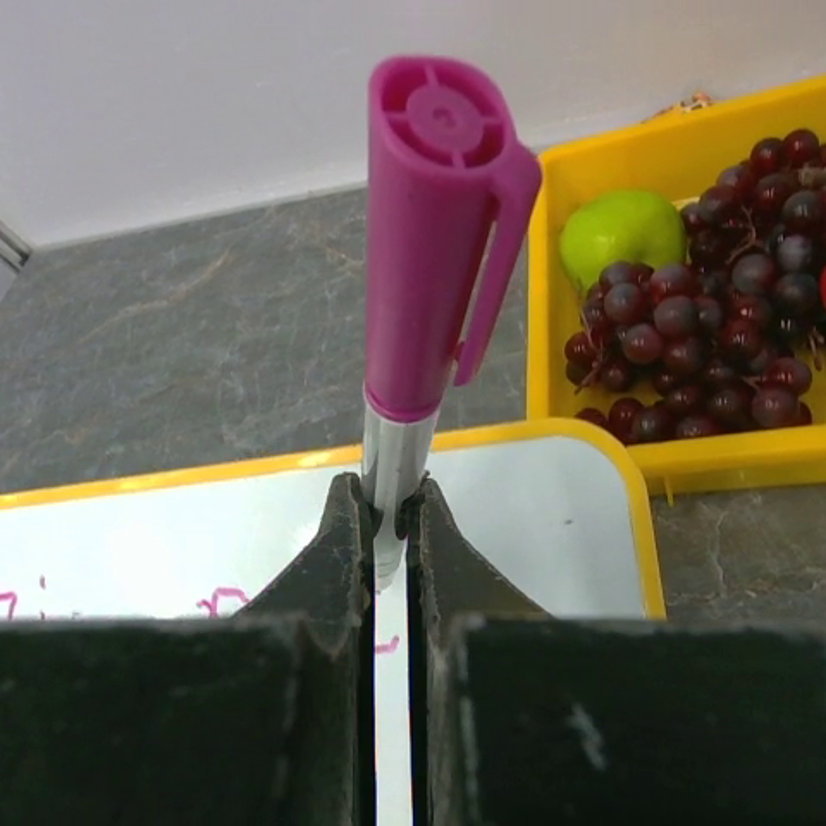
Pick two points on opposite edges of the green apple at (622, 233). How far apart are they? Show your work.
Real size ≈ 7.0 cm
Endpoints: (560, 255), (679, 215)
Apparent size = √((679 − 560)² + (255 − 215)²) = 126 px
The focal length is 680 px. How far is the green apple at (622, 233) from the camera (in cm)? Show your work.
Distance from the camera = focal length × real size / apparent size = 680 × 7.0 / 126 = 37.8 cm
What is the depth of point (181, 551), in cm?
24.4
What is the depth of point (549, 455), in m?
0.205
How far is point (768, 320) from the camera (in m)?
0.336
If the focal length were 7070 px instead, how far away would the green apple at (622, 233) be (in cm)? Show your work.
Distance from the camera = focal length × real size / apparent size = 7070 × 7.0 / 126 = 392.8 cm
